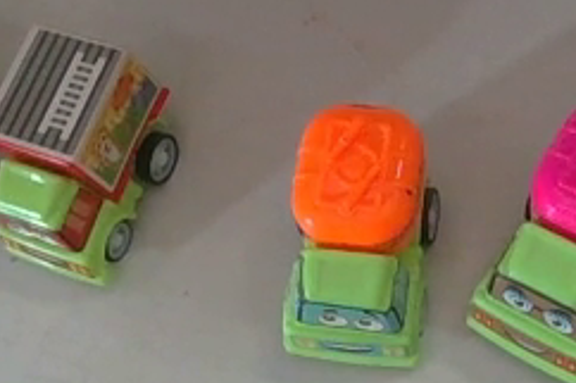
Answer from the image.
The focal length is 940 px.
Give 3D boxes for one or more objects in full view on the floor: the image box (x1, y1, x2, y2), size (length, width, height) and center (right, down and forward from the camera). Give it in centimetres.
orange and green toy truck: [283, 105, 440, 369]; [4.7, 2.7, 3.6]; [1.7, 1.2, 19.6] cm

